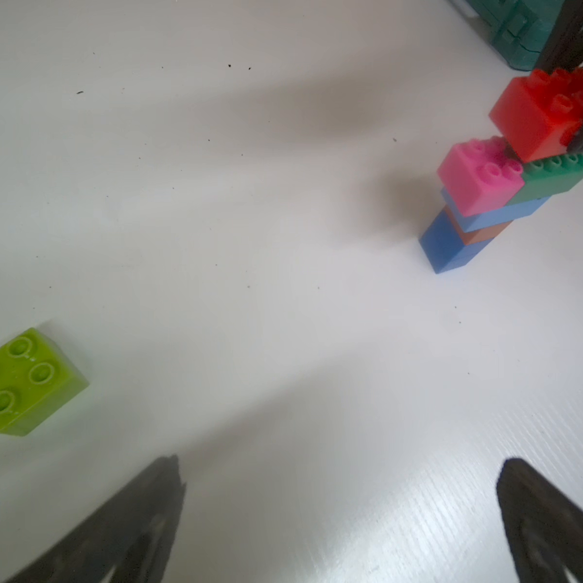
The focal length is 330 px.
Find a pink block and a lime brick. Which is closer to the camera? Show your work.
Pink block: pixel (479, 175), depth ≈ 17.1 cm
Lime brick: pixel (26, 379), depth ≈ 14.5 cm
Depths: 14.5 < 17.1
Answer: lime brick
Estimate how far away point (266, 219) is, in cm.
23.1
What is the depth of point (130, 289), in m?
0.188
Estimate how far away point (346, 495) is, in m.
0.173
